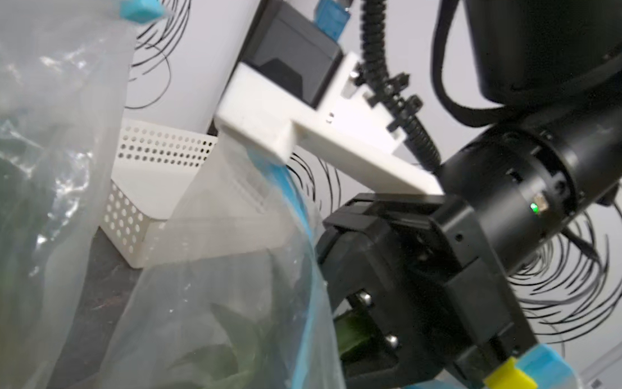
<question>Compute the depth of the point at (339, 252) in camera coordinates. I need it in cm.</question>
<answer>14.6 cm</answer>
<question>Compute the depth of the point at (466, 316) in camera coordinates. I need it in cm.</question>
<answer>12.5 cm</answer>
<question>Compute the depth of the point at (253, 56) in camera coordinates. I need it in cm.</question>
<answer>13.4 cm</answer>
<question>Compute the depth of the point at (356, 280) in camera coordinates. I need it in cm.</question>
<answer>14.2 cm</answer>
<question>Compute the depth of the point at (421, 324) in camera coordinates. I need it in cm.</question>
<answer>14.7 cm</answer>
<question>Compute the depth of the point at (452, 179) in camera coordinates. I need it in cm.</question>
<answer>16.1 cm</answer>
